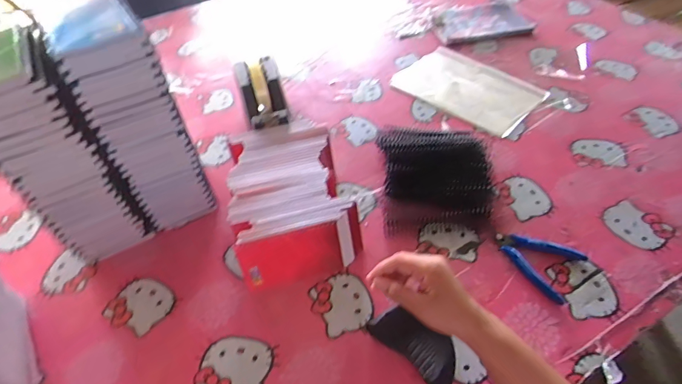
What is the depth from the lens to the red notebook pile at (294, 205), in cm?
55.9
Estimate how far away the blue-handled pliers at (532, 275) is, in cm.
50.9
